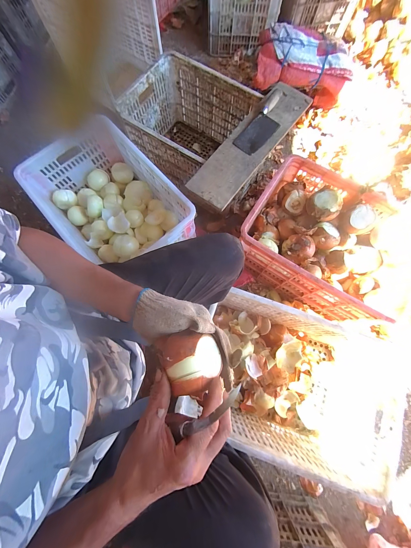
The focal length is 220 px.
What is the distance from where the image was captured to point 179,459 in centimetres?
21.5

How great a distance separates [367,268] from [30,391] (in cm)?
83.9

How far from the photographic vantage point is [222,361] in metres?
0.287

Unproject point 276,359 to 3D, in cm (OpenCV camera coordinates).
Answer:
(22.6, 27.2, 70.7)

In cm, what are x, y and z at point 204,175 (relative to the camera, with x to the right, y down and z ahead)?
(-0.2, -29.1, 65.7)

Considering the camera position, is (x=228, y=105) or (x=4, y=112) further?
(x=4, y=112)

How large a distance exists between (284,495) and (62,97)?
202.2 cm

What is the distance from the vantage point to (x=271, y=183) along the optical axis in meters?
0.663

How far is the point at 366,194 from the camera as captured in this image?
64.7 cm

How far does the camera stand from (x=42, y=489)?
22.9 cm

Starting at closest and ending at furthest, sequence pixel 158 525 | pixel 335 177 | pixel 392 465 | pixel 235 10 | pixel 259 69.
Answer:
1. pixel 158 525
2. pixel 392 465
3. pixel 335 177
4. pixel 259 69
5. pixel 235 10

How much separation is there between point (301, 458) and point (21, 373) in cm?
62.2

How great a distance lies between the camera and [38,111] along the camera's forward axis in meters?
1.156

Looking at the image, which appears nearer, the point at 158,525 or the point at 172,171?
the point at 158,525

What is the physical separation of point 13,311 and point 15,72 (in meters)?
1.446

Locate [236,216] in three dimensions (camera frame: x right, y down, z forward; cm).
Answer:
(13.7, -25.3, 97.3)

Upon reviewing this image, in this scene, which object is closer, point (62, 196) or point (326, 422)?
point (326, 422)

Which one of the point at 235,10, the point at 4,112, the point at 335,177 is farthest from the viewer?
the point at 4,112

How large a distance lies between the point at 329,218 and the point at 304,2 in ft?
2.984

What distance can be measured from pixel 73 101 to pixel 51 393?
5.244ft

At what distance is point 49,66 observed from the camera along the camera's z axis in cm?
115.5

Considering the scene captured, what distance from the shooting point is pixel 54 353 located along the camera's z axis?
0.853 ft

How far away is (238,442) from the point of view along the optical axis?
510mm
